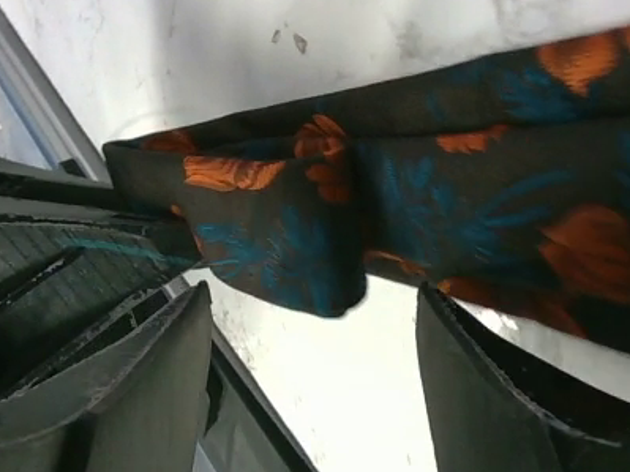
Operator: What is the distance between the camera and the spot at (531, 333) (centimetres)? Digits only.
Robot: 14.0
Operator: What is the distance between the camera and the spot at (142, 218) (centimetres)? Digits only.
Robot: 18.6
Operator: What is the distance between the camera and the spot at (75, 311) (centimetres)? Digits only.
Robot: 18.6
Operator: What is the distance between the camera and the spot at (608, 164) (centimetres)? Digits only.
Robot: 9.4
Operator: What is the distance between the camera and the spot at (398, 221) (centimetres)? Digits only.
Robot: 13.8
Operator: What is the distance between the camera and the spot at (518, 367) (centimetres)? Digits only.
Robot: 9.3
